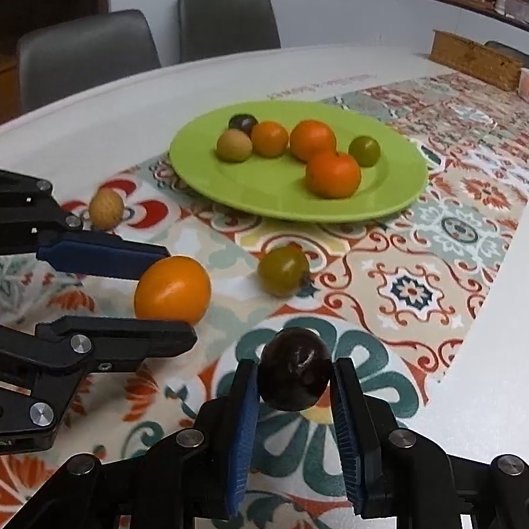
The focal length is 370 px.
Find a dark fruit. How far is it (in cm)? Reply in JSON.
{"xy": [294, 371], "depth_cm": 11.0}
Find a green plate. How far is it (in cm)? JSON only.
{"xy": [281, 200], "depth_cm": 24.3}
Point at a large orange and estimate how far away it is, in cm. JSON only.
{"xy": [172, 288], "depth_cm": 13.7}
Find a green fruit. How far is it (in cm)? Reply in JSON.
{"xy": [364, 149], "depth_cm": 29.9}
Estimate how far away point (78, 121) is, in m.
0.37
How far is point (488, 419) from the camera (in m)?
0.16
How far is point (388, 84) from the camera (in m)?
0.57
